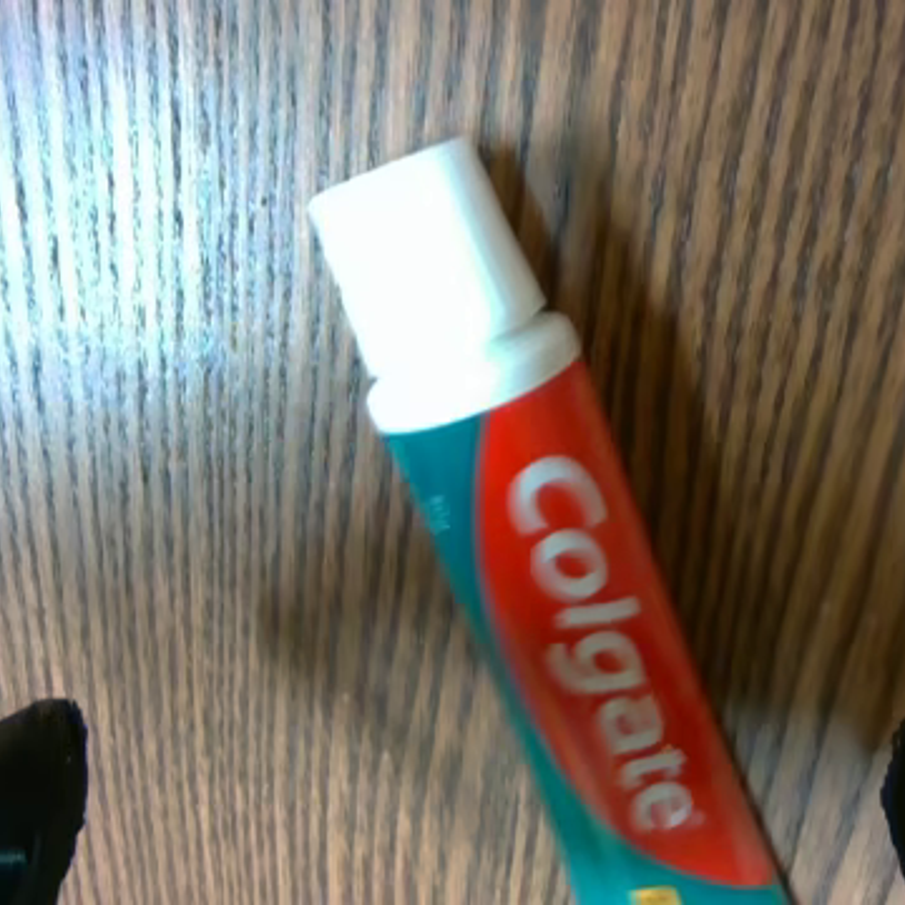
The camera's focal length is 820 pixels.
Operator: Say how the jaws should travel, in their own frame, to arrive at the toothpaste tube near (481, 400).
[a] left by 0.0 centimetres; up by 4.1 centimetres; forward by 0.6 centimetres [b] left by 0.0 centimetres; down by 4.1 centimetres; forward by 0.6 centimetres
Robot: a
